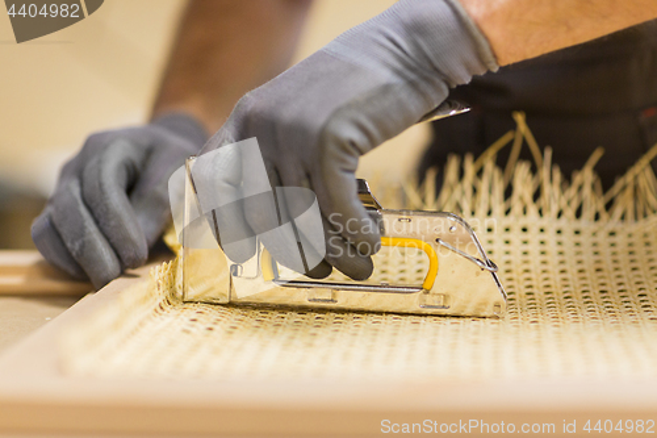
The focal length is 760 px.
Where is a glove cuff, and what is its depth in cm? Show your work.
Location: (183, 126)
Opposite edges: (158, 116), (208, 137)
Size in the image = √((208 - 158)² + (137 - 116)²) = 54 px
Physical size ≈ 4.8 cm
Distance from the camera = focal length · physical size / size in the image = 760 · 4.8 / 54 = 67.6 cm
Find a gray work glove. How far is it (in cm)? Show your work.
Location: (114, 199)
Opposite edges: (58, 266), (184, 115)
Size in the image = √((184 - 58)² + (266 - 115)²) = 197 px
Physical size ≈ 13.3 cm
Distance from the camera = focal length · physical size / size in the image = 760 · 13.3 / 197 = 51.3 cm
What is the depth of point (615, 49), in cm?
62.1
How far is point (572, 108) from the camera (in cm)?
65.4
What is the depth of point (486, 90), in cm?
66.1
